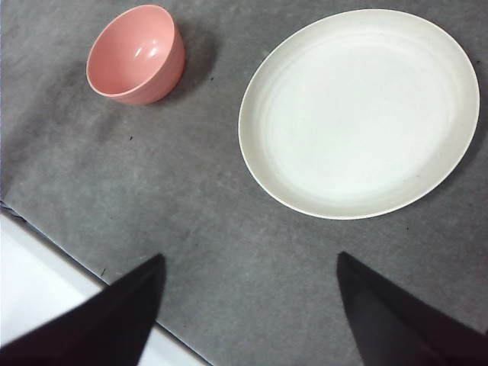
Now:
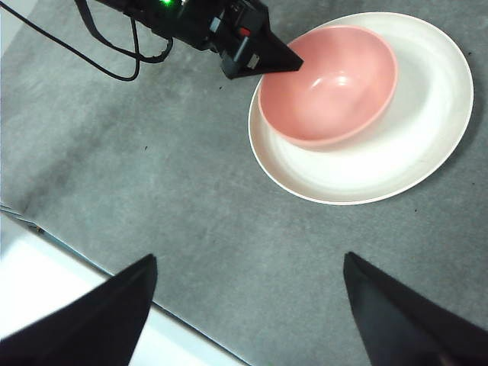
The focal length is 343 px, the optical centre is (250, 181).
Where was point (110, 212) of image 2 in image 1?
[91, 204]
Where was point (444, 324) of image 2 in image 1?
on the gripper
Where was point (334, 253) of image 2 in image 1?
[320, 267]
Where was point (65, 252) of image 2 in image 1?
[43, 243]
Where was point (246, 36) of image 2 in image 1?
moved
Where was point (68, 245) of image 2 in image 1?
[46, 236]
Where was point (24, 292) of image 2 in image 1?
[1, 281]
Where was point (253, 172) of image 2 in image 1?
[241, 174]
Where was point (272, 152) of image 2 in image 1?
[262, 155]
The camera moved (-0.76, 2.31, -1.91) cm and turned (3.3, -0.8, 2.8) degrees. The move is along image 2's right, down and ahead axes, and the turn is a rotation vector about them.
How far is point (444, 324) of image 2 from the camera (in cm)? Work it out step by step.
Match in image 1: it moves with the camera, so can't triangulate
Depth by eye ≈ 7.7 cm
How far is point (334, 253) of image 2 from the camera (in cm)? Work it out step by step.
Match in image 1: (320, 267)
Lens distortion: small
Corrected for the turn = (320, 267) rotated by (-3.3, 0.8, -2.8) degrees = (331, 285)
Shift in y = 285 - 253 = 32 px
Pixels from centre = 285 - 181 = 104 px
Depth = (focal length · move down - pixels from centre · move ahead) / shift = (343 · 2.31 - 104 · (-1.91)) / 32 = (792.33 - (-198.64)) / 32 = 990.97 / 32 = 31.0 cm
